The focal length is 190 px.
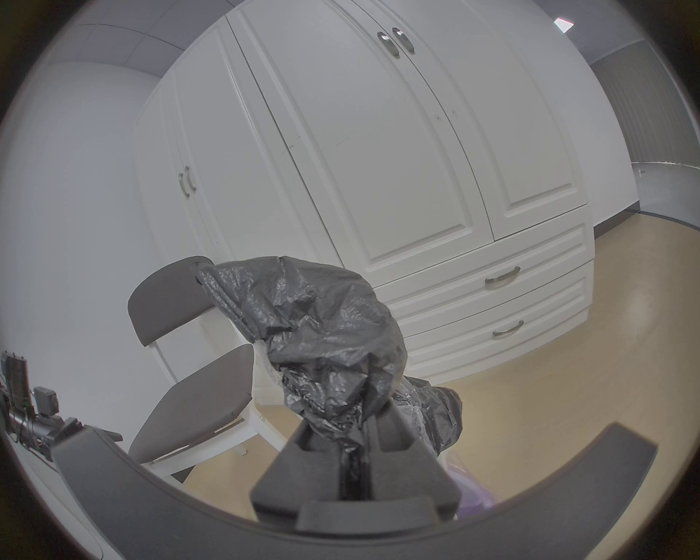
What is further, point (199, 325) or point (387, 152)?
point (199, 325)

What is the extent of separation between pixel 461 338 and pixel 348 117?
27.11 inches

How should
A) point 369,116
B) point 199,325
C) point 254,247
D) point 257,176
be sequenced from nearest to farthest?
1. point 369,116
2. point 257,176
3. point 254,247
4. point 199,325

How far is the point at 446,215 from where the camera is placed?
418 millimetres

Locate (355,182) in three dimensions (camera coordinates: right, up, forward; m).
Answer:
(0.013, 0.239, 0.433)

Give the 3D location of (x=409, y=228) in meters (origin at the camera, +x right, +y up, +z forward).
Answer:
(0.146, 0.129, 0.446)

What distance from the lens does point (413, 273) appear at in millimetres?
481

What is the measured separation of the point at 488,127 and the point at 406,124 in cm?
21.2

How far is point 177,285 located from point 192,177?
15.06 inches

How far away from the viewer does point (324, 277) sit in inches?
2.78

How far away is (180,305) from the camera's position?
49.1 centimetres

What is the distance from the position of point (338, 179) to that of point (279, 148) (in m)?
0.196

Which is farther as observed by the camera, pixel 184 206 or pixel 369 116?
pixel 184 206

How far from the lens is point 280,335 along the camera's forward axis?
0.058m

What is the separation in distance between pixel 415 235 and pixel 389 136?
0.252m

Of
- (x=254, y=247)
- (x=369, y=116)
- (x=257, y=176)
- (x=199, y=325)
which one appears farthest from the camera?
(x=199, y=325)

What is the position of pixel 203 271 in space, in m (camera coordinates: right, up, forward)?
(-0.055, 0.003, 0.060)

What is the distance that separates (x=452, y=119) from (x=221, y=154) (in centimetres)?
66.2

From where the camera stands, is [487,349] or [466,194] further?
[487,349]

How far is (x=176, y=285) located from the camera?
49.1 centimetres

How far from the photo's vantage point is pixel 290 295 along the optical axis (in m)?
0.062

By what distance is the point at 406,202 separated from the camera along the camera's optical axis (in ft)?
1.403

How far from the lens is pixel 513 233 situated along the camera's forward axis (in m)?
0.392
